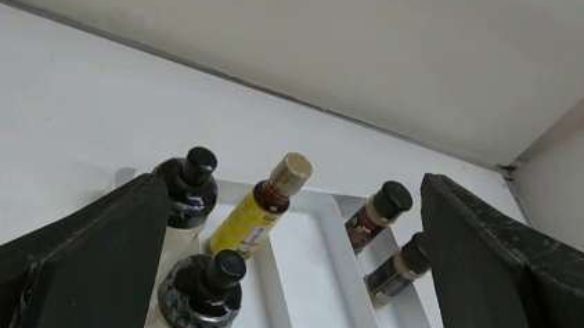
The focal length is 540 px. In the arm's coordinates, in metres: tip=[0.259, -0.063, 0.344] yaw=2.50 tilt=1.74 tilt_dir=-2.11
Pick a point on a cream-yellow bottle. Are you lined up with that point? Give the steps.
Cream-yellow bottle: at (259, 211)
Going straight down, the gripper lands: below the picture
Error right in the picture ≈ 0.099 m
Error up in the picture ≈ 0.219 m
Picture right, in the arm's axes = (cos(yaw), sin(yaw)) = (cos(2.50), sin(2.50)) = (-0.801, 0.598)
Picture up, in the arm's axes = (-sin(yaw), cos(yaw)) = (-0.598, -0.801)
Move = error right × picture right + error up × picture up = 0.099 × (-0.801, 0.598) + 0.219 × (-0.598, -0.801) = (-0.210, -0.116) m
Goal = tip + move = (0.259, -0.063) + (-0.210, -0.116) = (0.049, -0.179) m
Distance to move = √((-0.210)² + (-0.116)²) = 0.240 m
Lined up (within 0.02 m)? 0.240 ≥ 0.02, so no
